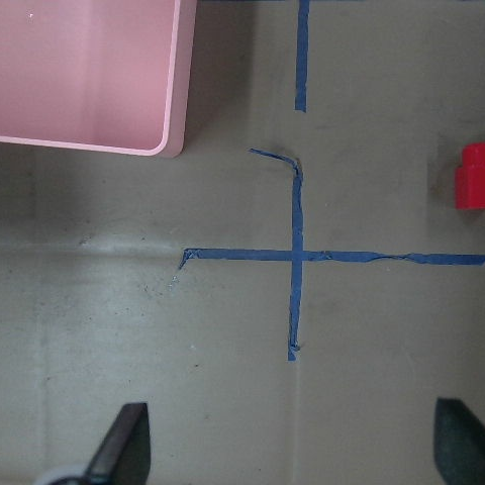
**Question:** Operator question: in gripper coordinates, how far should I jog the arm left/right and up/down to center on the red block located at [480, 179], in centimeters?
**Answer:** right by 18.1 cm; up by 8.5 cm

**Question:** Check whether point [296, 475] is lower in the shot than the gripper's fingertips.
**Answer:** yes

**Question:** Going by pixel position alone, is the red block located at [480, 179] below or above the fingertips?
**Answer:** above

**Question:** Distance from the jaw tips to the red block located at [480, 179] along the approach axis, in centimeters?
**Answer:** approx. 25.5 cm

